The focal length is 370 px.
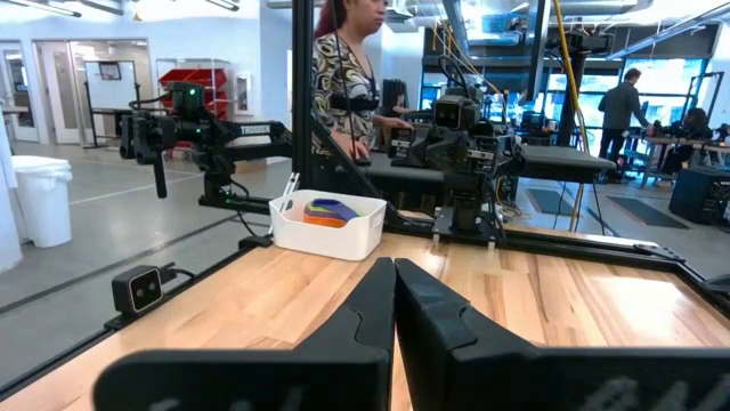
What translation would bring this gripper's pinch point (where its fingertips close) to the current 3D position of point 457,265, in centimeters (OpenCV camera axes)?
(15.5, 8.0, 52.8)

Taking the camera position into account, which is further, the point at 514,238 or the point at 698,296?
the point at 514,238

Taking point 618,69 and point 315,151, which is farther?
point 618,69

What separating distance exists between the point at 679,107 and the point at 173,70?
7060 millimetres

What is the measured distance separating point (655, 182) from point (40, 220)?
23.159 ft

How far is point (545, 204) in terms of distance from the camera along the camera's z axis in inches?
166.11

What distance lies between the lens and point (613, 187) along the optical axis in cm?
525.5

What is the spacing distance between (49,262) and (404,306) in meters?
3.13

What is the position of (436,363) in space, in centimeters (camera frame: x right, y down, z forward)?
(1.4, 2.9, 6.9)

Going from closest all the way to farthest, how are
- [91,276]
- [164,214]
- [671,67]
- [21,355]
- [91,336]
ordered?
[91,336] < [21,355] < [91,276] < [164,214] < [671,67]

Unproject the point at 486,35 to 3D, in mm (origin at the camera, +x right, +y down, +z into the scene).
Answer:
(1698, -2343, 5008)

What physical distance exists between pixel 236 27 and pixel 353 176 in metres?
5.36

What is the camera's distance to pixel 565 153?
114.6cm

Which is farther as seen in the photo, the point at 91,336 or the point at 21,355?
the point at 21,355

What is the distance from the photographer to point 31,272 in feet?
7.46

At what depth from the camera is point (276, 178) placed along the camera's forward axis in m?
4.86

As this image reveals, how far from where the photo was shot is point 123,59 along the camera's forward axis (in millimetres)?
5340

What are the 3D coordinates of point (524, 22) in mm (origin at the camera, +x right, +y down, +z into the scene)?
(2180, -2494, 4929)

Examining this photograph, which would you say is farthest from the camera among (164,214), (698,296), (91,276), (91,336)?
(164,214)

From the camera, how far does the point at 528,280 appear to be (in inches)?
23.44

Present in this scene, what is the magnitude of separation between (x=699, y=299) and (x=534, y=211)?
3.66m

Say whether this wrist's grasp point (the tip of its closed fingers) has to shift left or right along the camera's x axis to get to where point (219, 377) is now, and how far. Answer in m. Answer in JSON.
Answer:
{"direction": "left", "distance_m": 0.024}

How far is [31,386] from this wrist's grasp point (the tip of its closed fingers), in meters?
0.41

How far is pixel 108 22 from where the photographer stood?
5.21 m

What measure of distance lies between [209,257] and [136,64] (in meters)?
4.29

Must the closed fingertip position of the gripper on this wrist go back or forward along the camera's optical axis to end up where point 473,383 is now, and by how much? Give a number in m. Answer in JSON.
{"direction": "back", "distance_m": 0.056}

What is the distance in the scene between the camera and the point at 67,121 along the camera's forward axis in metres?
5.39
